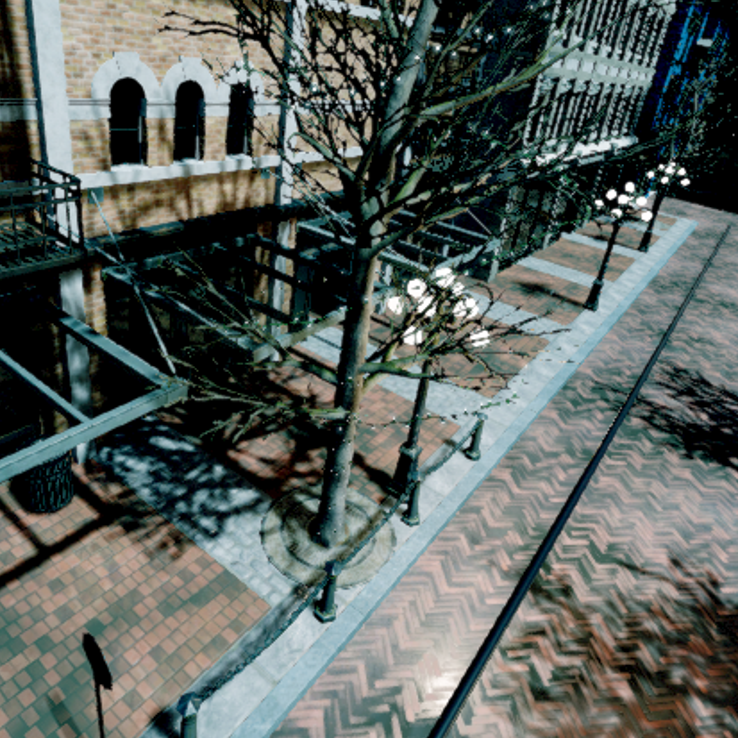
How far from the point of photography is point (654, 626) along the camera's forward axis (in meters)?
7.88

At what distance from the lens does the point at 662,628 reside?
7872mm

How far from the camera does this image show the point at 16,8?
5.54 m

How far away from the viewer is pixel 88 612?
22.1 feet

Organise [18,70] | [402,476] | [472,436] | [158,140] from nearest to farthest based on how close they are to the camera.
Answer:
[18,70] → [158,140] → [402,476] → [472,436]

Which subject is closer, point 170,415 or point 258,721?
point 258,721

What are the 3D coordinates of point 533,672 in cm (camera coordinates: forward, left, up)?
(708, -189, -346)

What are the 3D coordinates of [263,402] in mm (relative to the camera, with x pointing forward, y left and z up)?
(5888, 1084, -314)

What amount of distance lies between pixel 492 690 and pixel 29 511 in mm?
6206

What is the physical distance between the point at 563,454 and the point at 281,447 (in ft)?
16.9

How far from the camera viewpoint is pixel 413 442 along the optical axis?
27.9 feet

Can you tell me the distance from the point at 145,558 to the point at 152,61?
6.36m

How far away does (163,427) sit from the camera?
9580mm

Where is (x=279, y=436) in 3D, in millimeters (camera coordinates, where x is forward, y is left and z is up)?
(9844, 1529, -1093)

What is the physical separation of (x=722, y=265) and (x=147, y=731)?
82.8ft

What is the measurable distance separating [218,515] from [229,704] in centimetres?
254

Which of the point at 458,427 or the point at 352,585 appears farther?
the point at 458,427

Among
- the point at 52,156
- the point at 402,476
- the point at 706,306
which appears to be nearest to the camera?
the point at 52,156

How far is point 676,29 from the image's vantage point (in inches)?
964

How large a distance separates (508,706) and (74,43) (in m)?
8.87

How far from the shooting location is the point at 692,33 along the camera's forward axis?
27.5 m

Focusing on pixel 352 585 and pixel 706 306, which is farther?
pixel 706 306

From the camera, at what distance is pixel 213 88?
7864mm
